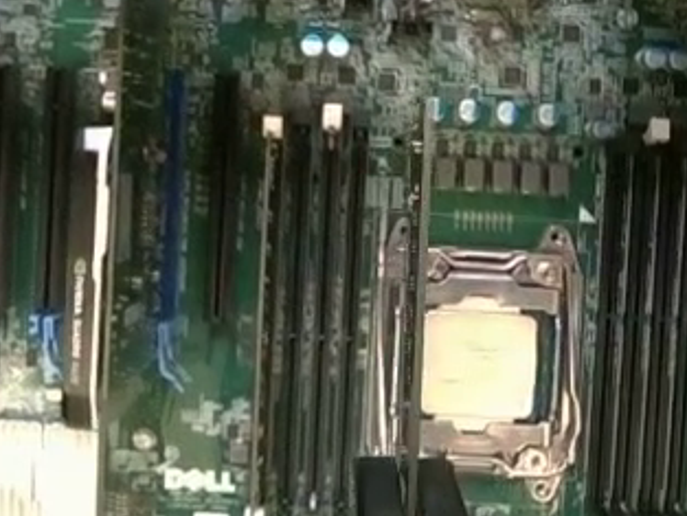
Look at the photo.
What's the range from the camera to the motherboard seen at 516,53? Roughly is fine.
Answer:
approx. 0.31 m
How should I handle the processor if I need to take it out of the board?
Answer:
Ground yourself first, release the retention levers gently, and hold the chip only by its edges.
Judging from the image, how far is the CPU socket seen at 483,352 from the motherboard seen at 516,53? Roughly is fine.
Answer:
approx. 0.11 m
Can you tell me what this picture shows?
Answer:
It shows a green Dell computer motherboard from above, with a processor in its metal socket, long memory slots on either side, and expansion slots to the left.
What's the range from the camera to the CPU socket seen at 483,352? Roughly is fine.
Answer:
approx. 0.32 m
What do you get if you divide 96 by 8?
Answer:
Dividing 96 by 8 gives 12.
